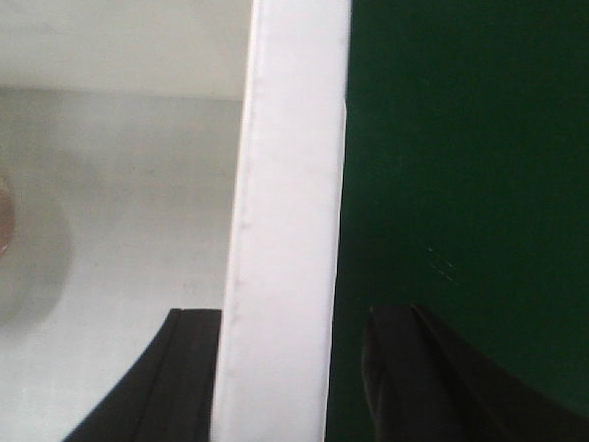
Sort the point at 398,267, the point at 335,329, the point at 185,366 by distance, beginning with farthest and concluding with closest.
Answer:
the point at 398,267
the point at 335,329
the point at 185,366

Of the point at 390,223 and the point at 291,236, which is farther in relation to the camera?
the point at 390,223

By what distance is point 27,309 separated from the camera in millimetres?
300

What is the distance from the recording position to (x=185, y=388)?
0.084 m

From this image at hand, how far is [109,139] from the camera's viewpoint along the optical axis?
1.035ft

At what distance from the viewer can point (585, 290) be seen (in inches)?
14.83

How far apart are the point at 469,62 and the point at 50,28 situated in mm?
335

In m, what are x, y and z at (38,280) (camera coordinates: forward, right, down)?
(0.304, -0.156, 0.036)

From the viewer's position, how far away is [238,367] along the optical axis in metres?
0.082

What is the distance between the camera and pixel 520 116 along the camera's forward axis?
1.357 ft

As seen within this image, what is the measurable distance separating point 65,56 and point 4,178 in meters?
0.101

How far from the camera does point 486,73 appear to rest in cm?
42.5

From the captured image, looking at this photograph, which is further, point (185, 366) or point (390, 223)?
point (390, 223)

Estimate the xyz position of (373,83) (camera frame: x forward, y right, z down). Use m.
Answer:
(0.430, 0.070, -0.121)

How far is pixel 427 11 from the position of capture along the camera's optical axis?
44.7 cm

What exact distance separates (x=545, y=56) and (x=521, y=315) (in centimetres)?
22.7

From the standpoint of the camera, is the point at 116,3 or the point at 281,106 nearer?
the point at 281,106

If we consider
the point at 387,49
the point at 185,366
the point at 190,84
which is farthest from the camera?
the point at 387,49

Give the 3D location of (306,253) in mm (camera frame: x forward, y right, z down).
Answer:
(90, 2, 6)

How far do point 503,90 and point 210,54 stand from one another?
0.927 ft

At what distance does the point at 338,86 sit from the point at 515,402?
0.063 m

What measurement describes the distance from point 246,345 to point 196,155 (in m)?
0.242

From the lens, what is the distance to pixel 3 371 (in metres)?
0.295
